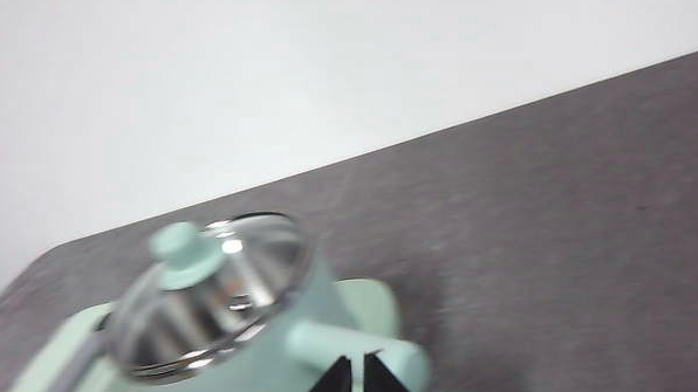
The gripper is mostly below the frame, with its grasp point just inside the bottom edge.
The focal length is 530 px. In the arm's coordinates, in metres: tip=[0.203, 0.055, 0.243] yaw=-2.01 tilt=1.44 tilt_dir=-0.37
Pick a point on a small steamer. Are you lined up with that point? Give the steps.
Small steamer: at (253, 377)
Spot straight below the gripper: below the image
Error right in the image ≈ -0.113 m
Error up in the image ≈ 0.140 m
Image right, in the arm's axes = (cos(yaw), sin(yaw)) = (cos(-2.01), sin(-2.01)) = (-0.425, -0.905)
Image up, in the arm's axes = (-sin(yaw), cos(yaw)) = (0.905, -0.425)
Move = error right × image right + error up × image up = -0.113 × (-0.425, -0.905) + 0.140 × (0.905, -0.425) = (0.175, 0.043) m
Target = tip + move = (0.203, 0.055) + (0.175, 0.043) = (0.378, 0.098) m
Length of the move = √(0.175² + 0.043²) = 0.180 m
Lined up (within 0.02 m)? 0.180 ≥ 0.02, so no
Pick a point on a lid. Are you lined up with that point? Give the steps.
Lid: at (211, 289)
Spot straight below the gripper: below the image
Error right in the image ≈ -0.137 m
Error up in the image ≈ 0.201 m
Image right, in the arm's axes = (cos(yaw), sin(yaw)) = (cos(-2.01), sin(-2.01)) = (-0.425, -0.905)
Image up, in the arm's axes = (-sin(yaw), cos(yaw)) = (0.905, -0.425)
Move = error right × image right + error up × image up = -0.137 × (-0.425, -0.905) + 0.201 × (0.905, -0.425) = (0.240, 0.039) m
Target = tip + move = (0.203, 0.055) + (0.240, 0.039) = (0.443, 0.094) m
Length of the move = √(0.240² + 0.039²) = 0.243 m
Lined up (within 0.02 m)? 0.243 ≥ 0.02, so no
